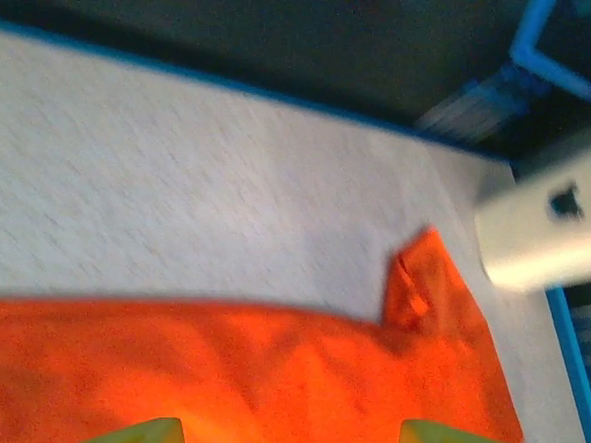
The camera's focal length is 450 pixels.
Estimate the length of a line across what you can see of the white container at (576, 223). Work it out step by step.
True size ≈ 14.6 cm
Edge pixels: (561, 164), (584, 279)
Apparent size = √((584 − 561)² + (279 − 164)²) = 117 px
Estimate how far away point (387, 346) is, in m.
0.447
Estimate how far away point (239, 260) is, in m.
0.398
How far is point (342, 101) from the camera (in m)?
0.526
